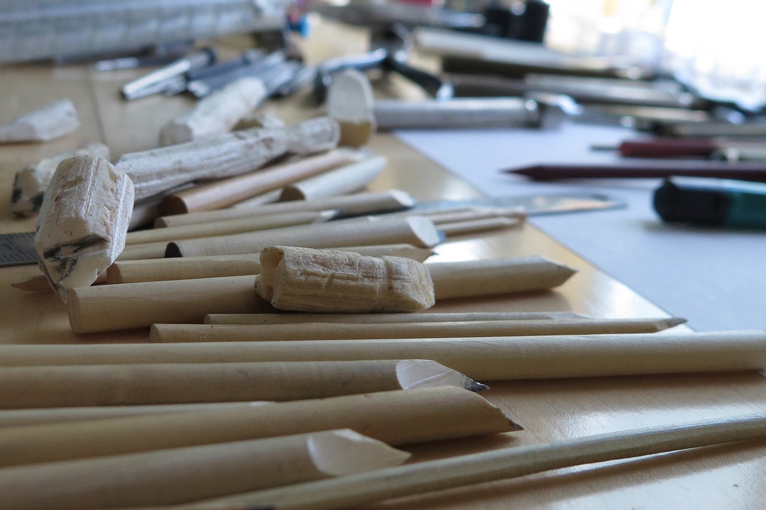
<question>Pick the nearer of point (287,141) and the wooden dowel rod at (411,329). Reply in plain English.</question>
<answer>The nearer to the camera, of point (287,141) and the wooden dowel rod at (411,329), is the wooden dowel rod at (411,329).</answer>
<question>Range to point (342,478)? Reply in plain English.</question>
<answer>Point (342,478) sits 289 mm from the camera.</answer>
<question>Estimate how far from the lens point (4,259) is. Reply in plain English.</question>
<answer>The camera sees point (4,259) at a depth of 390 mm.</answer>
<question>From this vantage point, how far off is point (645,358)? Reply in plain English.</question>
<answer>Point (645,358) sits 363 mm from the camera.</answer>
